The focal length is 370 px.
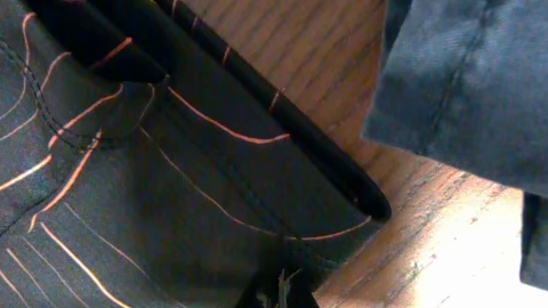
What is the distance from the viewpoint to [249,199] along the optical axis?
9.7 centimetres

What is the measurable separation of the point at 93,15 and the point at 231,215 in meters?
0.065

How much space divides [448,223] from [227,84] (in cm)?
6.3

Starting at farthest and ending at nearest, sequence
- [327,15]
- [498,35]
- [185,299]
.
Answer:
[185,299]
[327,15]
[498,35]

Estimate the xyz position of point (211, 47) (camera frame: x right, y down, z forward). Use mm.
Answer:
(-15, -26, 92)

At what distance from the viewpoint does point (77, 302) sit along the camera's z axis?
0.388 ft

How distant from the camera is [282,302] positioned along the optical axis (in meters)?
0.076

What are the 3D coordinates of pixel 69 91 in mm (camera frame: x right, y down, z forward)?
(-57, -17, 104)

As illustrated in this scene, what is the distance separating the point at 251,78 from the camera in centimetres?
9.0

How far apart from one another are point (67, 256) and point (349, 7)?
0.110 m

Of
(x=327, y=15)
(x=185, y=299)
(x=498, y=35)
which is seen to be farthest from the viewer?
(x=185, y=299)

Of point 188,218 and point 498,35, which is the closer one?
point 498,35

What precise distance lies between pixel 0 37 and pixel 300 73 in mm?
89

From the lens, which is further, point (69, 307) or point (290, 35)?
point (69, 307)

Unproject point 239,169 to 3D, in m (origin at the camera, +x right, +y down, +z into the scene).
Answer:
(-0.009, 0.004, 0.097)

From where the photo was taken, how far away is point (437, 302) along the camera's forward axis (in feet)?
0.297

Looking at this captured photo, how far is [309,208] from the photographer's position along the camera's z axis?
3.63 inches

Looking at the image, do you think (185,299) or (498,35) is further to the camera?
(185,299)

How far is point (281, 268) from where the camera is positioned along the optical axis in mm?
98

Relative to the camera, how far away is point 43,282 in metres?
0.120

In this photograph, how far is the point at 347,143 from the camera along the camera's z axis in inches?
3.46
